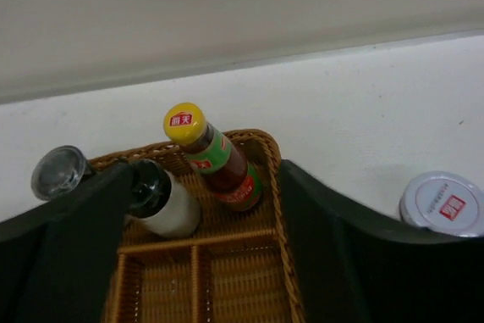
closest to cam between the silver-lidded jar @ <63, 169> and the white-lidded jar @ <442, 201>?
The white-lidded jar is closest.

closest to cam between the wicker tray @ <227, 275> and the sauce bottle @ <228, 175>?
The sauce bottle is closest.

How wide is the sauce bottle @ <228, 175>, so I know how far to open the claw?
About 40 mm.

